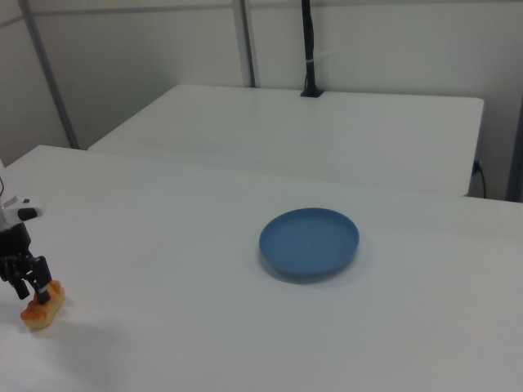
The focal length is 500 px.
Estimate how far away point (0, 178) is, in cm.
91.6
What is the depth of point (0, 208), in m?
0.92
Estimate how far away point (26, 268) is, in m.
0.98
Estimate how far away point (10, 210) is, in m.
0.92
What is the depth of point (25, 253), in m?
0.97
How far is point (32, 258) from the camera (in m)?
0.96
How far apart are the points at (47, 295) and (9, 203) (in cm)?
20.5
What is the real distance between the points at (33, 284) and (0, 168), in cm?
23.7
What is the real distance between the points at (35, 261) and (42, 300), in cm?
9.9
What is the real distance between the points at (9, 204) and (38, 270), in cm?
13.9
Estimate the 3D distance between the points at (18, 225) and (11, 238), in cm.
3.1
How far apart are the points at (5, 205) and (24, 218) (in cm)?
4.2
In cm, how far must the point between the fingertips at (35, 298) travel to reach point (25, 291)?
3.4
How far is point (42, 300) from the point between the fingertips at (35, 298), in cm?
3.8
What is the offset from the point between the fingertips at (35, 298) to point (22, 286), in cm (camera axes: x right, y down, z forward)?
-3.1, -2.4, 0.9
